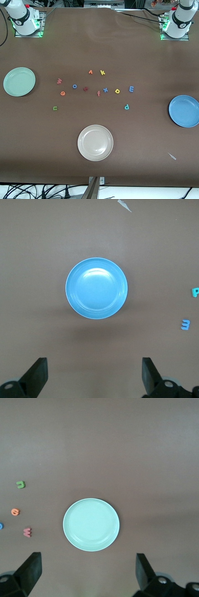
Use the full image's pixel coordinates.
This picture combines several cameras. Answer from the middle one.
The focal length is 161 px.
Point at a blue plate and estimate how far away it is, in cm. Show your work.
Pixel: (97, 288)
Opposite edges: (65, 288), (127, 288)
Size in pixels = 127 - 65 = 62 px
Real size ≈ 19.9 cm
Distance = focal length · real size / size in pixels = 161 · 19.9 / 62 = 51.7 cm
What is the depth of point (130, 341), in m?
0.570
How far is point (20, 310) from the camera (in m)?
0.532
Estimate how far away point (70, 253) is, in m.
0.511
